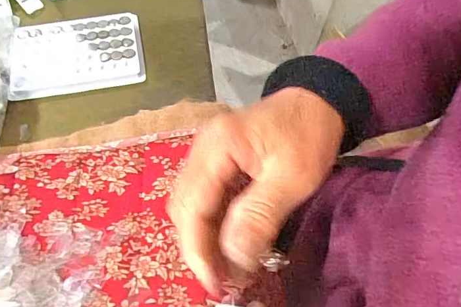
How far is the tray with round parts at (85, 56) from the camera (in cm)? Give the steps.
Opposite edges: (9, 68), (143, 50)
Actual size ≈ 13.5 cm
Apparent size = √((143 - 9)² + (68 - 50)²) = 135 px
Focal length ≈ 390 px
Depth = focal length × actual size / apparent size = 390 × 13.5 / 135 = 39.0 cm
